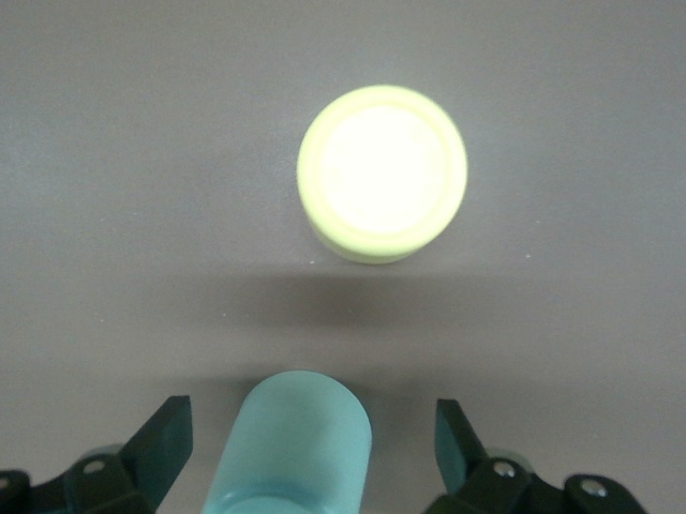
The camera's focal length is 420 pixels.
Give me the range from the camera to the surface at (185, 137). No need to be exact. Spell it out.
twenty-two centimetres
what is distance between the mint-green cup near (301, 438) and the surface at (448, 130)
No need to be exact. Spell it out.
thirteen centimetres
Give me the depth of the surface at (582, 442). No need to be exact. Spell it out.
twenty-two centimetres
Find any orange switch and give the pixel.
no orange switch visible
